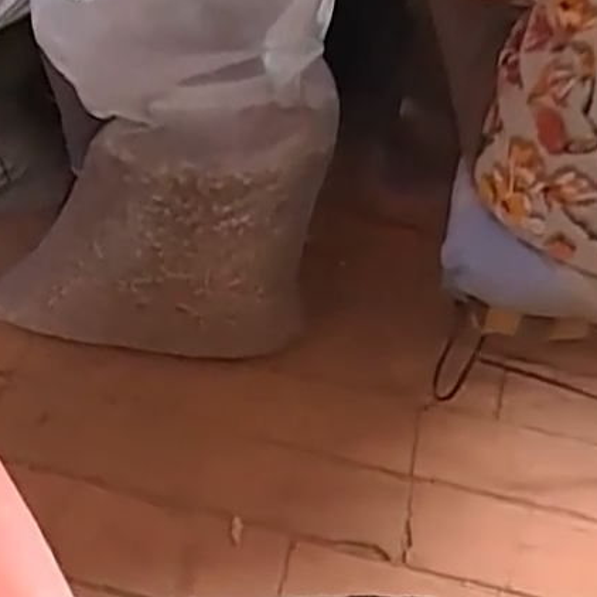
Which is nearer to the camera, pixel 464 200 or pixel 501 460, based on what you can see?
pixel 464 200

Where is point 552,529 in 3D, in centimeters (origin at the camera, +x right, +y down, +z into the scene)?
(28.0, 25.6, 103.0)

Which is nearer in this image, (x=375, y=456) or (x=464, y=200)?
(x=464, y=200)

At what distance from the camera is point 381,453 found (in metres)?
1.066

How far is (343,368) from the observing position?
1.125 metres

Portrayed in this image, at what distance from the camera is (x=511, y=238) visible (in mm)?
914

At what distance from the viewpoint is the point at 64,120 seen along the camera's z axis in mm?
1195

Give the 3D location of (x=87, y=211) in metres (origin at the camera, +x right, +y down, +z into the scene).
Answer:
(-0.237, -0.097, 1.005)

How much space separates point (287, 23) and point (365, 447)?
0.486 meters

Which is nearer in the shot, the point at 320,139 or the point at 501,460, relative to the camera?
the point at 320,139

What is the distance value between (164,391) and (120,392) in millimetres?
51

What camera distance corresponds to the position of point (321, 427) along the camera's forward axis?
41.80 inches

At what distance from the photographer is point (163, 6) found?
3.084 feet

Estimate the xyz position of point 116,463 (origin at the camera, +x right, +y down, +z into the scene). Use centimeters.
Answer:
(-20.2, 18.4, 99.8)

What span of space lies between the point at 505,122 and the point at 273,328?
343 millimetres

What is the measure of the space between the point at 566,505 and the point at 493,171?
406 mm

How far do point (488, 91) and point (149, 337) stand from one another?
486mm

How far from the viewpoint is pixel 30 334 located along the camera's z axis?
1098 millimetres

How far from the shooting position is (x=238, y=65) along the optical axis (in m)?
0.926

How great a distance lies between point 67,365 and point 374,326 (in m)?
0.385

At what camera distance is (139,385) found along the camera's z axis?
1060mm
